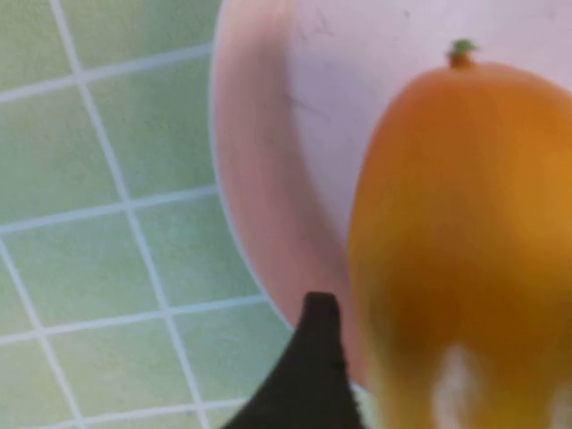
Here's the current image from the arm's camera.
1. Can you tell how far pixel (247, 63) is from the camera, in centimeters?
14.5 centimeters
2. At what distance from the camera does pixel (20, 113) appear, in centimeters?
16.7 centimeters
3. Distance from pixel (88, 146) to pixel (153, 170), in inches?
0.8 inches
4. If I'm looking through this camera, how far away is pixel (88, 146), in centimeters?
16.8 centimeters
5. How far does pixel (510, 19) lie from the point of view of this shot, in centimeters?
14.0 centimeters
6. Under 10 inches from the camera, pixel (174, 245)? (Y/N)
Y
